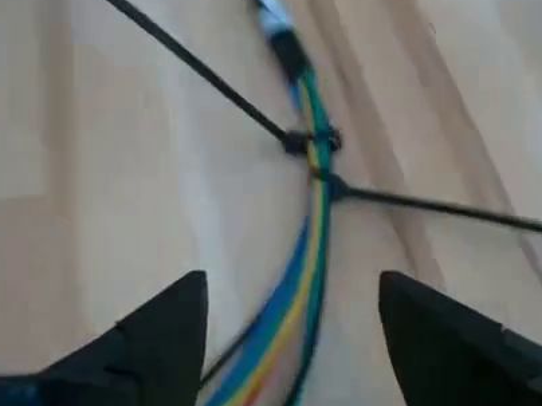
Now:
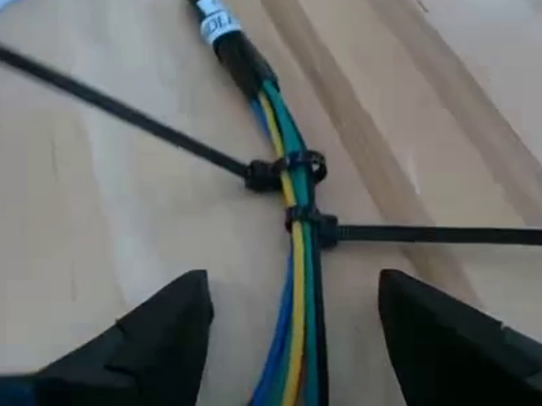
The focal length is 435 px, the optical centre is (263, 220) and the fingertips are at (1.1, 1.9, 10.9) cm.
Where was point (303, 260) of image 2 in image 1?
[319, 220]
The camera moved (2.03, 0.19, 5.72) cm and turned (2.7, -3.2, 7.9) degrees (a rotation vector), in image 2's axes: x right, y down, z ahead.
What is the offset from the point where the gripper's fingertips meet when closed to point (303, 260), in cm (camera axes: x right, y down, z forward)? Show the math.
In image 1: (319, 220)
Lens distortion: small
Corrected for the turn = (319, 220) rotated by (-2.7, 3.2, -7.9) degrees = (345, 231)
Disparity in x = 345 - 303 = 42 px
Pixels from centre = 345 - 263 = 82 px
Depth = (focal length * move right - pixels from centre * move ahead) / disparity = (435 * 2.03 - 82 * 5.72) / 42 = (883.05 - 469.04) / 42 = 414.01 / 42 = 9.9 cm
Right of the camera = (x - centre x) * depth / focal length = (303 - 263) * 9.9 / 435 = 0.9 cm
Down from the camera = (y - centre y) * depth / focal length = (260 - 220) * 9.9 / 435 = 0.9 cm
From the fingertips = (right, down, depth) - fingertips = (0.9, 0.9, 9.9) - (1.1, 1.9, 10.9) = (-0.2, -1.0, -1.0) cm
Between the fingers? maybe
